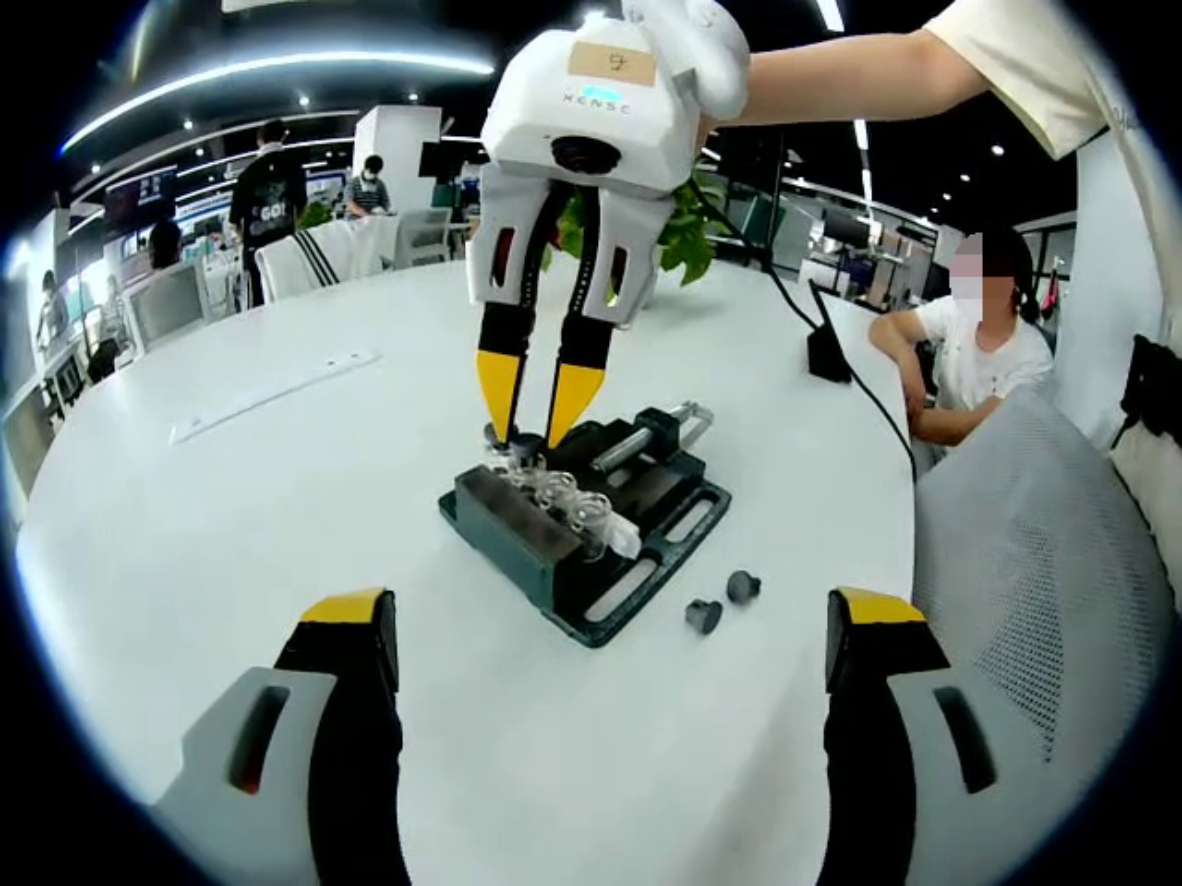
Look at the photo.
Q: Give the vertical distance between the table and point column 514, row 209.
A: 17.5 centimeters
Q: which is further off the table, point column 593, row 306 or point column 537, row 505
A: point column 593, row 306
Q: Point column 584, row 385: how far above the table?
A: 10.0 centimeters
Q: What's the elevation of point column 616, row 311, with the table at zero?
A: 13.3 centimeters
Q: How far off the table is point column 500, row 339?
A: 11.8 centimeters
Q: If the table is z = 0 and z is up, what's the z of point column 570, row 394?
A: 9.5 centimeters
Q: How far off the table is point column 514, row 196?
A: 18.2 centimeters
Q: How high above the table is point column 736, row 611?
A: 0.0 centimeters
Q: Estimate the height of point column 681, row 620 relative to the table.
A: 0.0 centimeters
